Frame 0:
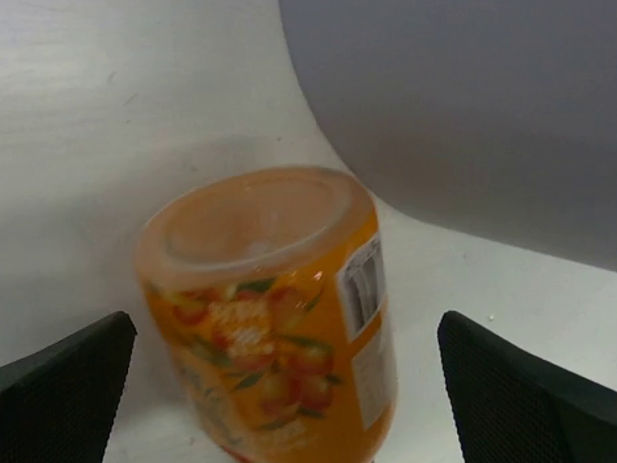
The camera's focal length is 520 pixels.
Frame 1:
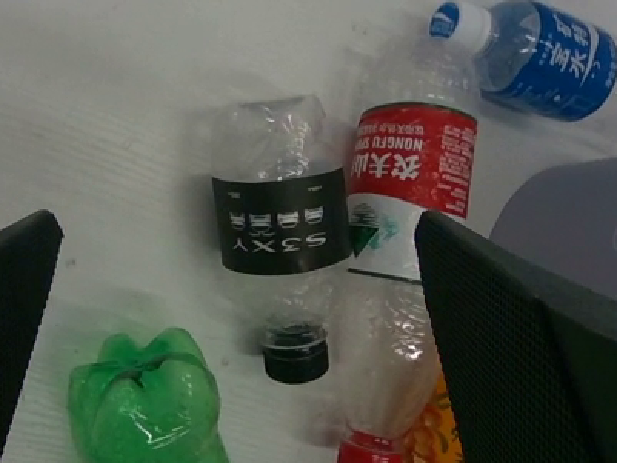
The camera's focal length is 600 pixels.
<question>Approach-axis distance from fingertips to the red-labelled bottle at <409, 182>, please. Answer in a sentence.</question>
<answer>The red-labelled bottle at <409, 182> lies ahead of the gripper tips, along the gripper axis, by 10.2 cm.</answer>
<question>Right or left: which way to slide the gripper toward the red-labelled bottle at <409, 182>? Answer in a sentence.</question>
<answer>The side of the gripper that the red-labelled bottle at <409, 182> is on is the right.</answer>
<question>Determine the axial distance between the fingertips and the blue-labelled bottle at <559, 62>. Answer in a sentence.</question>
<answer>Counting only the direction the gripper points, the blue-labelled bottle at <559, 62> is ahead of the jaw tips by 18.4 cm.</answer>
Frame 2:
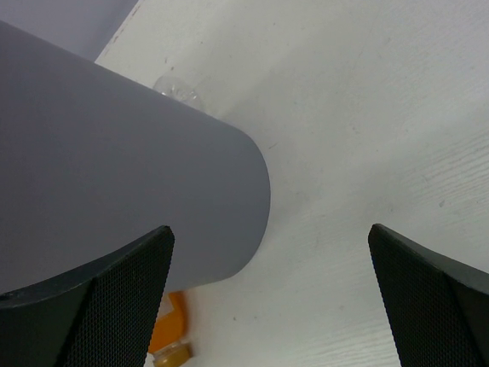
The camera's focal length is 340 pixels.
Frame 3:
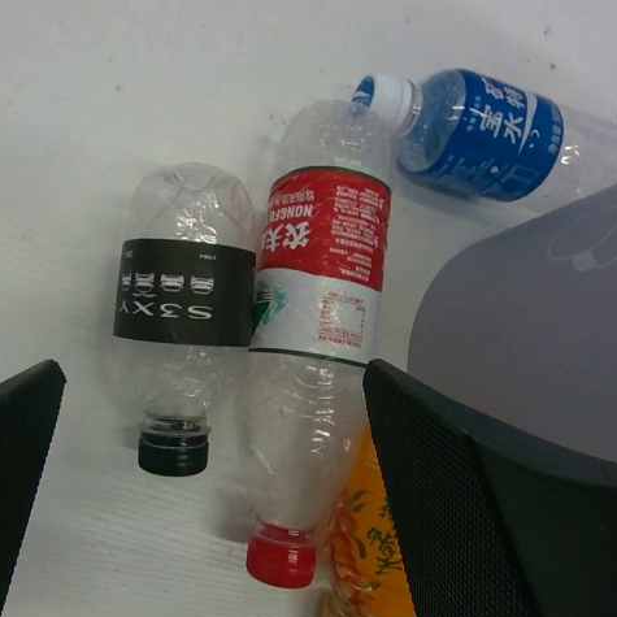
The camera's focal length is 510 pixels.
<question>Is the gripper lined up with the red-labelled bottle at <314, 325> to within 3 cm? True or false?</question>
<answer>False</answer>
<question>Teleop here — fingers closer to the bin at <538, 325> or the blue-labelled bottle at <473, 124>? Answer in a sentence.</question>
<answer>Out of the bin at <538, 325> and the blue-labelled bottle at <473, 124>, the TCP is closer to the bin.</answer>
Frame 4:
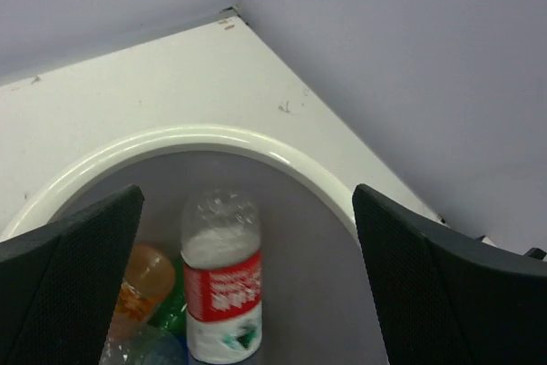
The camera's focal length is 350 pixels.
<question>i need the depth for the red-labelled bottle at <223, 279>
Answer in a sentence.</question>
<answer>From the viewpoint of this photo, the red-labelled bottle at <223, 279> is 27.7 cm away.</answer>
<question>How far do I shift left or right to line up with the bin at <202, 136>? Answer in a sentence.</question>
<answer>The left-right offset of the bin at <202, 136> with respect to the end effector is 3.5 cm to the left.</answer>
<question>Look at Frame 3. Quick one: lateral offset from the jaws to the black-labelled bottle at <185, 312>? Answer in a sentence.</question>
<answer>The left/right gap between the gripper fingers and the black-labelled bottle at <185, 312> measures 1.1 cm to the left.</answer>
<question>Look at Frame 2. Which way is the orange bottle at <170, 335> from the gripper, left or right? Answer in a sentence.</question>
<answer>Relative to the end effector, the orange bottle at <170, 335> falls on the left.</answer>
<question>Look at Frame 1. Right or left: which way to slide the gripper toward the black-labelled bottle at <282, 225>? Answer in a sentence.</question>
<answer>With respect to the fingers, the black-labelled bottle at <282, 225> is located on the right.</answer>
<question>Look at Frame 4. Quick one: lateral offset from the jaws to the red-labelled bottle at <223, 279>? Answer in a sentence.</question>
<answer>The left-right offset of the red-labelled bottle at <223, 279> with respect to the end effector is 2.2 cm to the left.</answer>
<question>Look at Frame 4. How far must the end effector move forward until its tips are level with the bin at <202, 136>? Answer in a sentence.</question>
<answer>The forward offset of the bin at <202, 136> from the gripper's fingertips along the gripper's pointing direction is 10.2 cm.</answer>
